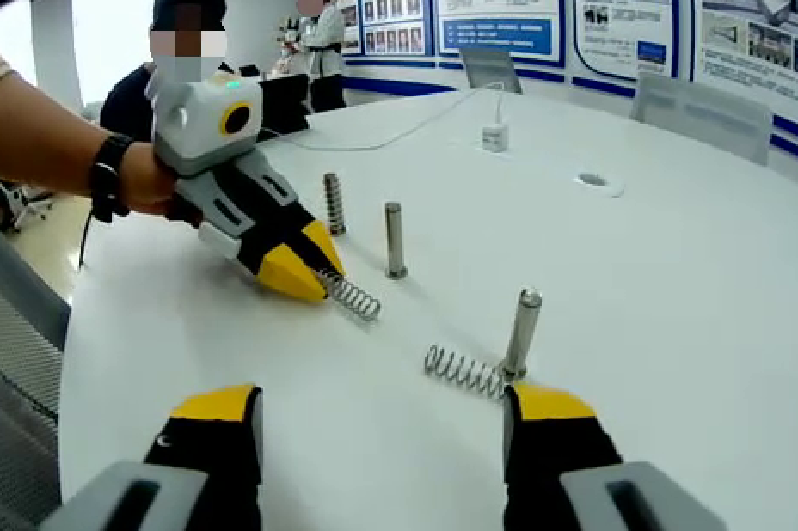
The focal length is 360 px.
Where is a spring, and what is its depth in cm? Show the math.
Position in the image: (344, 292)
Opposite edges: (319, 276), (377, 314)
Span in the image = √((377 - 319)² + (314 - 276)²) = 69 px
Physical span ≈ 4.8 cm
Distance = focal length × physical span / span in the image = 360 × 4.8 / 69 = 25.0 cm
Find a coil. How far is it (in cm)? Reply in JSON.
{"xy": [336, 219], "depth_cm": 33.2}
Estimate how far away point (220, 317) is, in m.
0.24
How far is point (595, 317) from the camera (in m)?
0.21
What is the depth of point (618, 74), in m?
1.68
